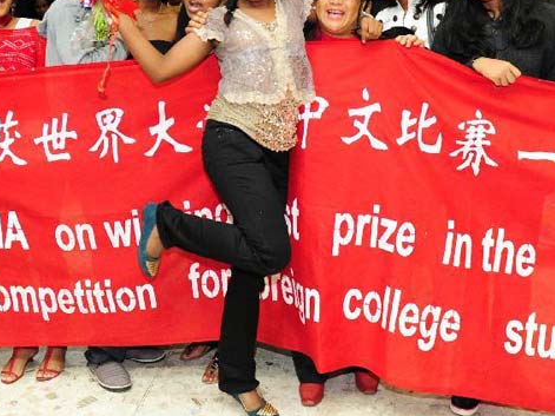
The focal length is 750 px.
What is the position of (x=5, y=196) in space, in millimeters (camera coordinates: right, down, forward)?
(-1131, -49, 3110)

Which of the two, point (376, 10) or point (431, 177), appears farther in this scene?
point (376, 10)

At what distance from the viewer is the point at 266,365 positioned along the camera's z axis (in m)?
3.34

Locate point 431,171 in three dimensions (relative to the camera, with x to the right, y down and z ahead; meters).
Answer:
(0.57, -0.14, 2.79)

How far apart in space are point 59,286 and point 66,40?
1.03 metres

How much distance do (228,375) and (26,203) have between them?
3.63 feet

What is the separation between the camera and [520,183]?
107 inches

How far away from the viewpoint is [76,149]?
3077mm

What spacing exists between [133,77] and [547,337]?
188 cm

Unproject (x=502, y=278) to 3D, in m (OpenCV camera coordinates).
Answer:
(0.82, 0.26, 2.76)

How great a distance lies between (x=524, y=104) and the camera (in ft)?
8.93

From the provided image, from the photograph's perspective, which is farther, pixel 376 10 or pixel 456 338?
pixel 376 10

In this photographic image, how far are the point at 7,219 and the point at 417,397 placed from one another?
1.82 metres

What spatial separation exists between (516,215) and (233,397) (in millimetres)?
1293

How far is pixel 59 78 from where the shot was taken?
9.98ft

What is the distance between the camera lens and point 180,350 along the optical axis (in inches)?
138

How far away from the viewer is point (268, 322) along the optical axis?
10.3 ft

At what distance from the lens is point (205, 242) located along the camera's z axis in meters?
2.65

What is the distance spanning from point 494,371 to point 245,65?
1.44 m

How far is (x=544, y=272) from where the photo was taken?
107 inches
